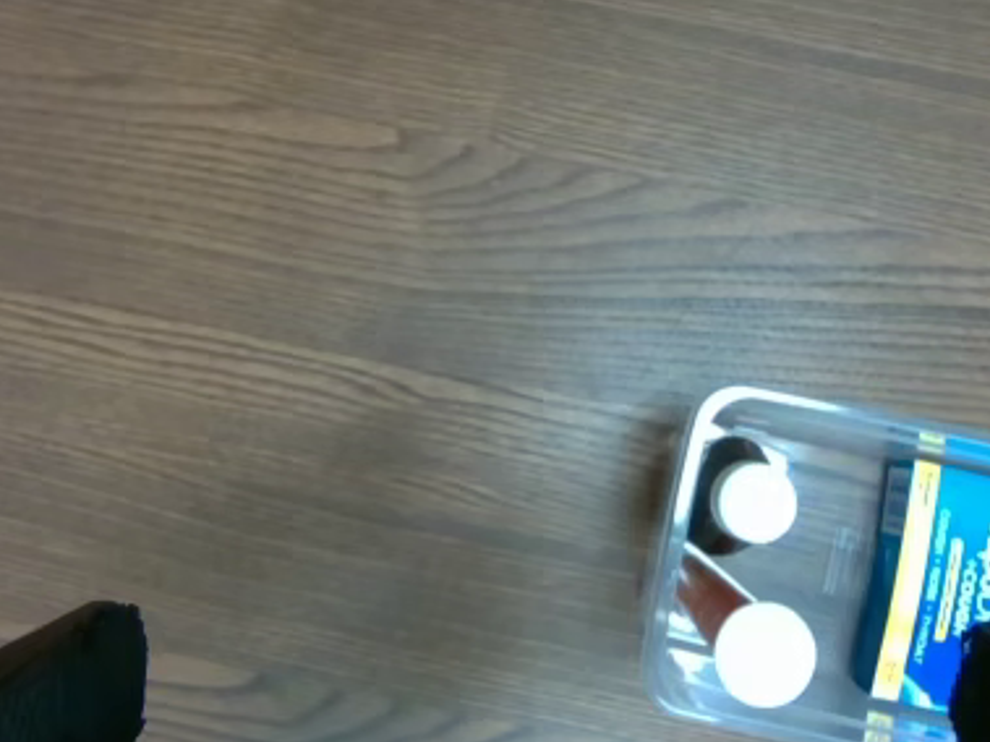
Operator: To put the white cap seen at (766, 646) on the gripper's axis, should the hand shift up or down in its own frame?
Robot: down
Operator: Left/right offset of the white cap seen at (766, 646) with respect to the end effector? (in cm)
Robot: 7.4 cm right
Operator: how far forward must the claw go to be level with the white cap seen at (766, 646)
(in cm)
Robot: 14.3 cm
